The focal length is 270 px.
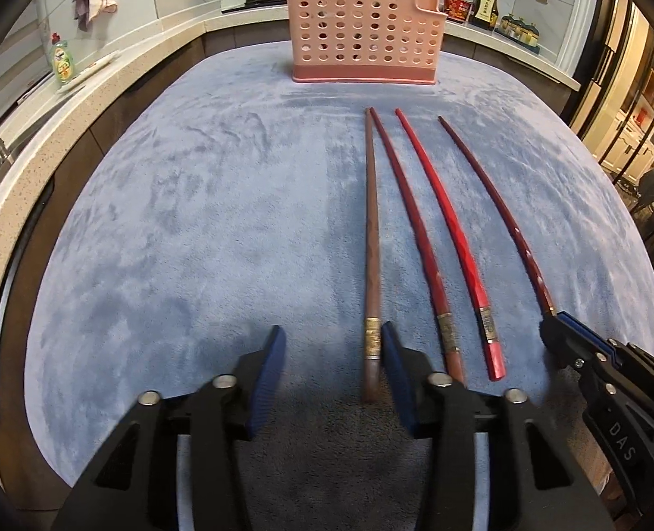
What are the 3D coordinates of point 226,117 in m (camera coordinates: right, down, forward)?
(-0.101, -0.148, 0.221)

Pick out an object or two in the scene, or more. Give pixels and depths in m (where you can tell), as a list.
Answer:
- stone counter (127, 72)
- brown chopstick (370, 240): 0.146 m
- green dish soap bottle (62, 61)
- pink perforated utensil basket (364, 33)
- dark red chopstick (416, 222): 0.151 m
- blue-grey cloth (179, 240): 0.150 m

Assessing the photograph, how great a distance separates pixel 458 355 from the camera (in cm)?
11.3

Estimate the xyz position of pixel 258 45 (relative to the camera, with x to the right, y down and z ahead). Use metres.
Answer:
(-0.137, -0.431, 0.375)

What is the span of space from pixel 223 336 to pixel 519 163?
0.274 metres

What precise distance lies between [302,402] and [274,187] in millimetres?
131

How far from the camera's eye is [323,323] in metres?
0.126

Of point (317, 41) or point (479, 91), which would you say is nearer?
point (317, 41)

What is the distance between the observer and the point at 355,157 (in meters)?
0.183

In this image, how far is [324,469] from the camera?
0.092m

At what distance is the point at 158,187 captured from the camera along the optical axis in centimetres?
17.5

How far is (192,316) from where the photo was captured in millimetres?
126

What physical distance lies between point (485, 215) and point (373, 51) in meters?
0.228

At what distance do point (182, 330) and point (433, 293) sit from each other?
0.436 ft

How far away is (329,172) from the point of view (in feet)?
0.575

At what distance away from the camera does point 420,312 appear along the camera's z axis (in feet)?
0.416

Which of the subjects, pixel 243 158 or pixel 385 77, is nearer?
pixel 243 158

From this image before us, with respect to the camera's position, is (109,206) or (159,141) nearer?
(109,206)
